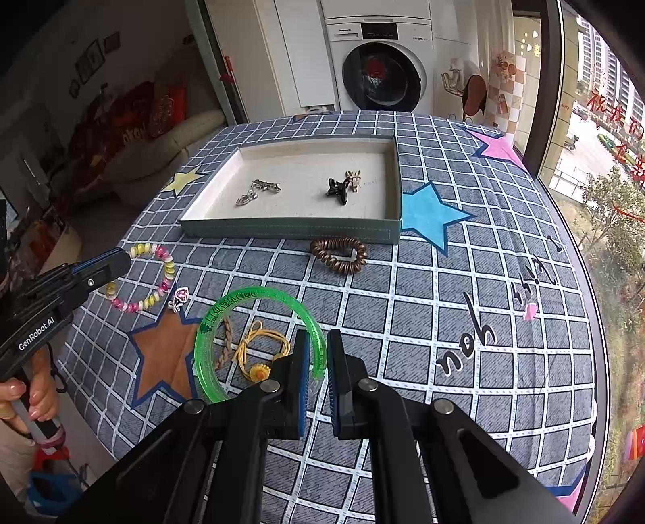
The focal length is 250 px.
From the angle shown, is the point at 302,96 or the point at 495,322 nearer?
the point at 495,322

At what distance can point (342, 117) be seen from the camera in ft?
1.621

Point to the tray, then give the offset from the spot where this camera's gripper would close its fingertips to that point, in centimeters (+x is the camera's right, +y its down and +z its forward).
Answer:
(290, 227), offset (-2.9, -8.9, 14.2)

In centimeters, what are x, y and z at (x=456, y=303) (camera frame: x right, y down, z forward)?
(13.3, 2.6, 20.6)

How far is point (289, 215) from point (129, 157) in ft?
5.235

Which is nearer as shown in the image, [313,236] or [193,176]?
[313,236]

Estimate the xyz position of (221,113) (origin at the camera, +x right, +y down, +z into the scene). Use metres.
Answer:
(-0.573, -0.987, 1.196)

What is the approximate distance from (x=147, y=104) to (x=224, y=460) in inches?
95.11

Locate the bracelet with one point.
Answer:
(161, 278)

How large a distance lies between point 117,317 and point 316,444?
318 mm

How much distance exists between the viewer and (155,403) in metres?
0.197

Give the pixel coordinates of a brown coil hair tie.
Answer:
[338, 256]

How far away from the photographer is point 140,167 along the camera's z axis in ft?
3.625

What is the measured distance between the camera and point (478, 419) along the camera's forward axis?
5.69 inches

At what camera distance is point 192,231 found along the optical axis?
1.037 ft

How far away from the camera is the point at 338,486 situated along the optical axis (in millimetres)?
140

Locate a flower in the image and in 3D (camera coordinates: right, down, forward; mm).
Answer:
[260, 354], at (-50, 72, 214)

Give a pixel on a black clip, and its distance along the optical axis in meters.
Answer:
(340, 189), 0.302 meters

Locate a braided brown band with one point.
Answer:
(229, 342)

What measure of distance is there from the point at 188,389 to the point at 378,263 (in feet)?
0.758

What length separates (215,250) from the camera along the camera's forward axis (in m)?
0.304

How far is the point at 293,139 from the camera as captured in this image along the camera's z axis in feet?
1.277

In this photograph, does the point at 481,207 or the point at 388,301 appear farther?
the point at 481,207
